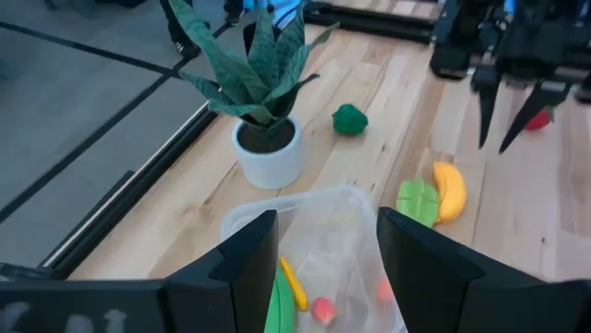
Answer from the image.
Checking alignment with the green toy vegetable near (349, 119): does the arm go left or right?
right
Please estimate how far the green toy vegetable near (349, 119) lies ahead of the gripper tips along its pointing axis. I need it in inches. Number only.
14.7
